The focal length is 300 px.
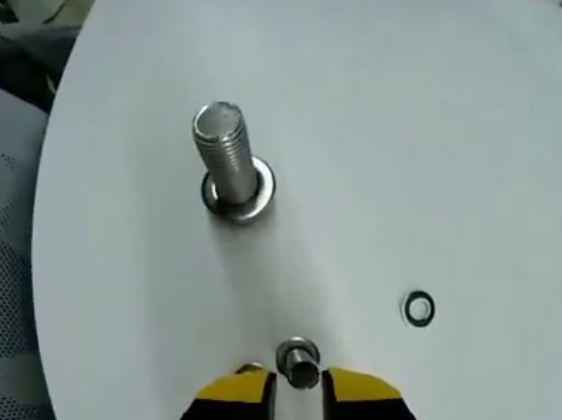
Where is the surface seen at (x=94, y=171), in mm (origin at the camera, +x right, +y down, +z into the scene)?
(-125, -28, 172)

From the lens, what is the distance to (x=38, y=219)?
0.525 feet

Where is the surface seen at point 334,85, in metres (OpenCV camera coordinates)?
(0.037, -0.088, 0.195)

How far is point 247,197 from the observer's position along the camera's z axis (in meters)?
0.137

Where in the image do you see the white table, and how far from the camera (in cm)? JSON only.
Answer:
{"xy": [491, 154], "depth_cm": 17.4}

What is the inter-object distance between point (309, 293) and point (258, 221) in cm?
4.5

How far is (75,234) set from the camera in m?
0.155

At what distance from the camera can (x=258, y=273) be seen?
0.144 meters

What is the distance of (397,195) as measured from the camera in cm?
16.0

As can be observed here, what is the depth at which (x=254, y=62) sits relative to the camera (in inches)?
8.12

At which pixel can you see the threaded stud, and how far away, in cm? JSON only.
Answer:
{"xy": [225, 152], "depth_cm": 10.3}

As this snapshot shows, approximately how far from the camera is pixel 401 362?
0.124m

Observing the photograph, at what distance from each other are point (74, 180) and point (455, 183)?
0.818 feet

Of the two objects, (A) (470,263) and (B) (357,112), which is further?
(B) (357,112)

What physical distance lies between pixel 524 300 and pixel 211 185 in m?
0.195

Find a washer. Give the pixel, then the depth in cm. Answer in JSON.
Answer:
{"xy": [408, 308], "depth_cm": 13.5}

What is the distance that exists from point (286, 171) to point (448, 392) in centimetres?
15.0

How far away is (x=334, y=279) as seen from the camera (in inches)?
5.60

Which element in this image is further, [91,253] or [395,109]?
[395,109]

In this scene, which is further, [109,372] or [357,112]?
[357,112]
